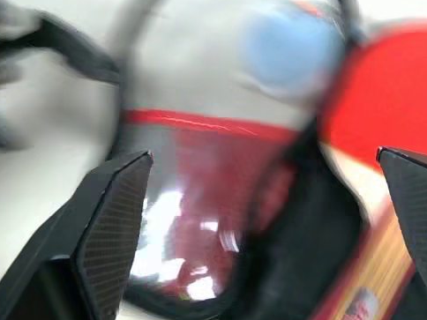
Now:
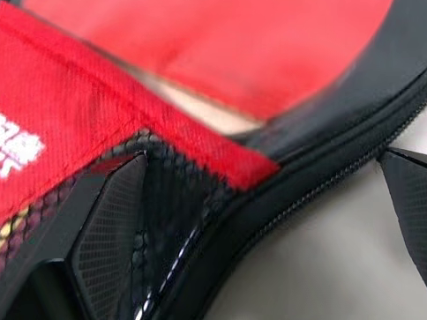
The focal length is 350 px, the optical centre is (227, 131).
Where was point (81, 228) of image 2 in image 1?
on the gripper
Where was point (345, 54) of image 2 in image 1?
out of view
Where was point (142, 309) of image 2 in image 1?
out of view
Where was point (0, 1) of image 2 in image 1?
[324, 144]
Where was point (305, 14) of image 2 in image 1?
out of view
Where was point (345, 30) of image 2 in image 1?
out of view
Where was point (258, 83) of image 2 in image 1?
out of view
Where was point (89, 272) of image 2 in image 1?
on the gripper
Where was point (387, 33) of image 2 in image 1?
out of view
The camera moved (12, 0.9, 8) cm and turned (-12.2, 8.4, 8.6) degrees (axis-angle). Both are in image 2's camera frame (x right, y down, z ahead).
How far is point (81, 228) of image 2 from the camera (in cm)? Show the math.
Match in image 1: it moves with the camera, so can't triangulate
Depth ≈ 6.3 cm
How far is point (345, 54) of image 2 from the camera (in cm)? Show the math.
Match in image 1: out of view, so can't triangulate
Depth ≈ 10.0 cm
